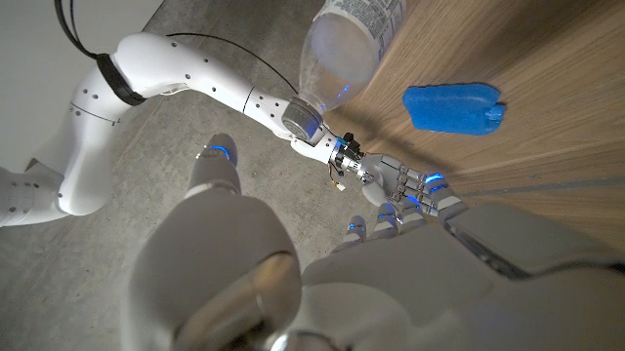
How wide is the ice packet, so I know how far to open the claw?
roughly 7.7 centimeters
